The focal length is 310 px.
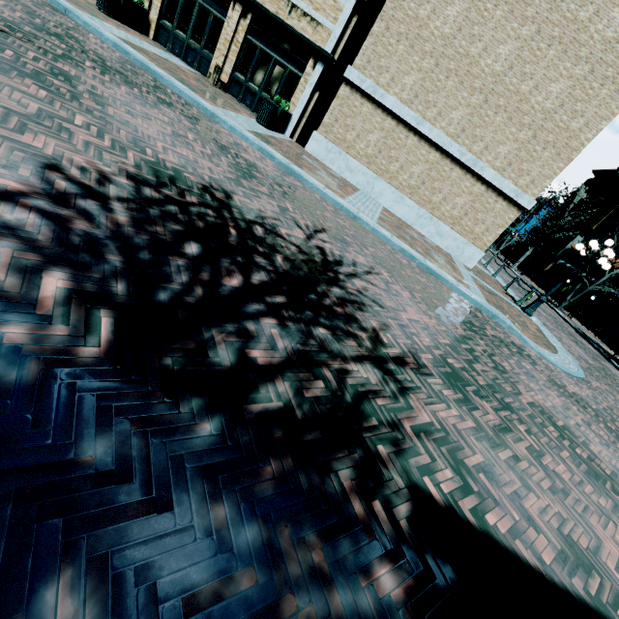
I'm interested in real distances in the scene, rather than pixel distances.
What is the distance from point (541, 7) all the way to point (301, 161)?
9496 millimetres

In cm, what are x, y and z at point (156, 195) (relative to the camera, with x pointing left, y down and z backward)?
(186, -138, -375)

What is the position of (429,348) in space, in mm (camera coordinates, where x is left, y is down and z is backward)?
(-1875, 610, -4820)

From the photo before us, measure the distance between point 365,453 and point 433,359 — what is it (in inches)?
101

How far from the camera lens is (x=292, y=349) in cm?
296

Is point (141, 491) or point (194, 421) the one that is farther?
point (194, 421)

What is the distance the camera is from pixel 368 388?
3146mm

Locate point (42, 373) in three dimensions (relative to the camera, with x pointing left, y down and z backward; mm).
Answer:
(1425, 343, -1649)

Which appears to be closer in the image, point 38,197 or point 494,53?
point 38,197

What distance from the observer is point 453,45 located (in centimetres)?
1141

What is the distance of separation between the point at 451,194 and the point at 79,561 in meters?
15.2

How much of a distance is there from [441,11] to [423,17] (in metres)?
0.62

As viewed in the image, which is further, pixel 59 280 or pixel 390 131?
pixel 390 131

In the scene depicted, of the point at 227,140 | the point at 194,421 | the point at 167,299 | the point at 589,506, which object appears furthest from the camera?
the point at 227,140

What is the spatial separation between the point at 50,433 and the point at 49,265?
4.24 ft

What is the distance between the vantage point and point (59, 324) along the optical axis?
1906 millimetres

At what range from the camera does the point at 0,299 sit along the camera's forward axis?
1825 mm

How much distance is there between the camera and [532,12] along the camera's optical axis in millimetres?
10547

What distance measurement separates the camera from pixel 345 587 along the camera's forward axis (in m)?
1.67

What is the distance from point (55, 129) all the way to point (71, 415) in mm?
3816

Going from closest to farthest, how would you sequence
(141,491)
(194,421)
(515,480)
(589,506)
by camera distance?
(141,491) → (194,421) → (515,480) → (589,506)

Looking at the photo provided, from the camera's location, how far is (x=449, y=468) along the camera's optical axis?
2.89 meters

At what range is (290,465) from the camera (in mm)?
2035
